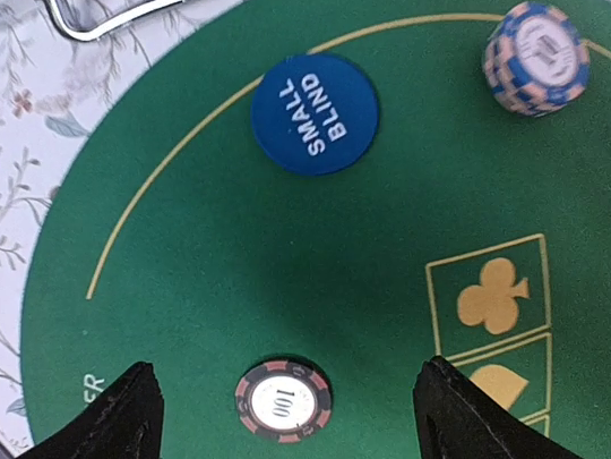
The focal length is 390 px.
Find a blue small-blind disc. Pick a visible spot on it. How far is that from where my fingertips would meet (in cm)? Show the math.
Where the fingertips would meet: pixel (288, 382), depth ≈ 9.3 cm
Blue small-blind disc: pixel (316, 110), depth ≈ 14.5 cm
Forward = object depth - fingertip depth = 14.5 - 9.3 = 5.2 cm
Right of the fingertips ≈ 1.1 cm
Down from the fingertips ≈ -8.1 cm
Straight-line distance = √(forward² + right² + down²) = √(5.2² + 1.1² + (-8.1)²) = 9.7 cm
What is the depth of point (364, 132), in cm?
14.3
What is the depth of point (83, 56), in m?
0.16
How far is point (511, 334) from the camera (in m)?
0.14
